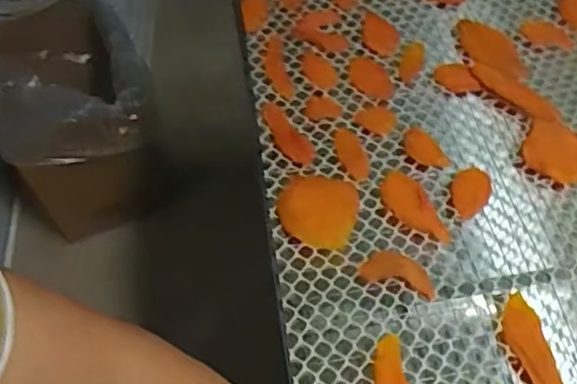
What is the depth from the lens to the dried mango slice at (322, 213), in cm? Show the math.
Opposite edges: (275, 212), (358, 212)
True size across the view: about 9.0 cm
Apparent size = 358 - 275 = 83 px
Focal length: about 650 px
Distance = focal length * true size / apparent size = 650 * 9.0 / 83 = 70.5 cm
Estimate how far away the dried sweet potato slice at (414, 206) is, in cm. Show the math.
Opposite edges: (390, 172), (448, 242)
True size across the view: about 9.9 cm
Apparent size = sqrt((448 - 390)^2 + (242 - 172)^2) = 91 px
Distance = focal length * true size / apparent size = 650 * 9.9 / 91 = 70.7 cm
